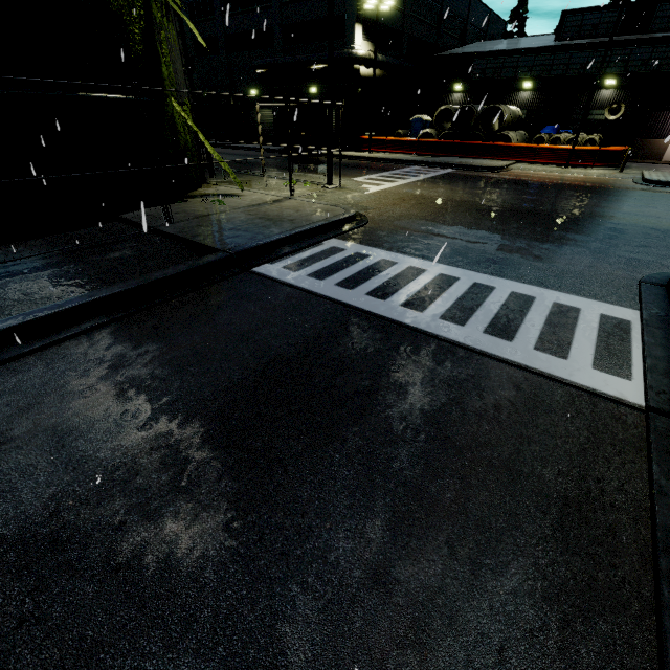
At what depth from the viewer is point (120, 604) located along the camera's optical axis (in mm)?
2182

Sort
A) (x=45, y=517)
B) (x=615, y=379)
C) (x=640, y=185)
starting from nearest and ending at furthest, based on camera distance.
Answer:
(x=45, y=517)
(x=615, y=379)
(x=640, y=185)

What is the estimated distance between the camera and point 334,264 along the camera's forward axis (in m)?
7.35

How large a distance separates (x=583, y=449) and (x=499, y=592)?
1766 mm

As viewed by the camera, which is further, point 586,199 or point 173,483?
point 586,199

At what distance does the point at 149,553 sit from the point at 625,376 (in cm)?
545

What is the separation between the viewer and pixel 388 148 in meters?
29.5

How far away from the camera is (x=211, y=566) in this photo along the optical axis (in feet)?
7.78

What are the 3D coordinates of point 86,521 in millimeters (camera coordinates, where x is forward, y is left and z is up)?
(2621, 1945, -1462)

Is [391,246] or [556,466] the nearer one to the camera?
[556,466]

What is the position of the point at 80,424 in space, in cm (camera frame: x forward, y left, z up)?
(344, 262, -92)

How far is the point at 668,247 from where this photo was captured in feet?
28.6

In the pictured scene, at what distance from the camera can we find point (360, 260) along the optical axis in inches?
299

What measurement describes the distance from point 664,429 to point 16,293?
9323 mm

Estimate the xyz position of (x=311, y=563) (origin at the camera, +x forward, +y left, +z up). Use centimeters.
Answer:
(240, 17, -164)

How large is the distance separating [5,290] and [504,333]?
8.29 meters

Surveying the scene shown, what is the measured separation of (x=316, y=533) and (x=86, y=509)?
188 centimetres

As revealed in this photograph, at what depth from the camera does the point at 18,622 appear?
210cm

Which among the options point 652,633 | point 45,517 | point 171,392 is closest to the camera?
point 652,633

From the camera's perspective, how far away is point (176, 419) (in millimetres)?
3523

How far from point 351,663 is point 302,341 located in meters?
3.41

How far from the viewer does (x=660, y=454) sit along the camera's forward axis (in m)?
3.15

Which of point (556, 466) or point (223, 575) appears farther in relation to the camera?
point (556, 466)
